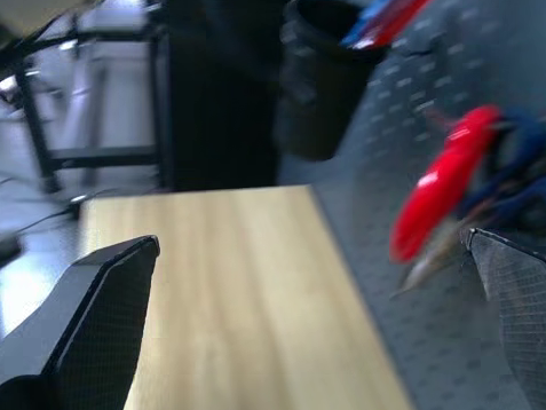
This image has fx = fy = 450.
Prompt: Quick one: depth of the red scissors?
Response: 0.202 m from the camera.

